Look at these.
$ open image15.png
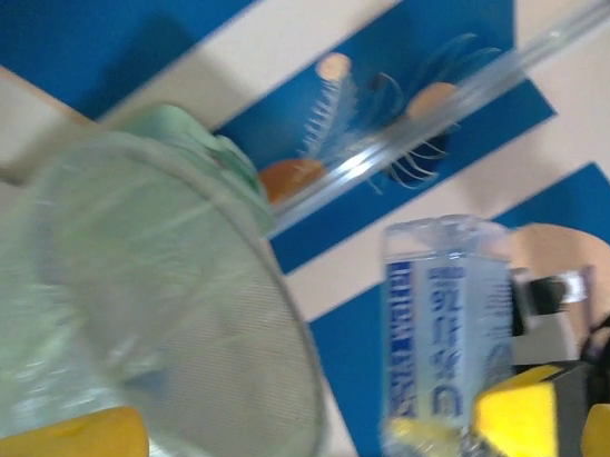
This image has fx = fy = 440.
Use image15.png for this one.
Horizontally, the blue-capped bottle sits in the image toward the right.
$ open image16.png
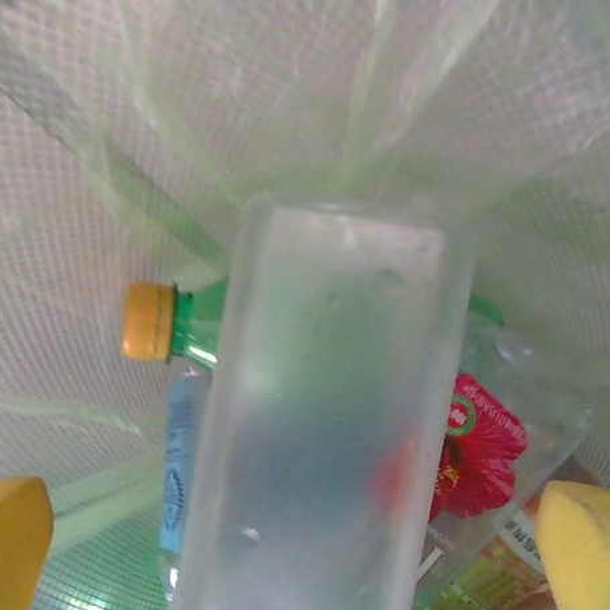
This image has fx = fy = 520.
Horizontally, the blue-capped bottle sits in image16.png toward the left.
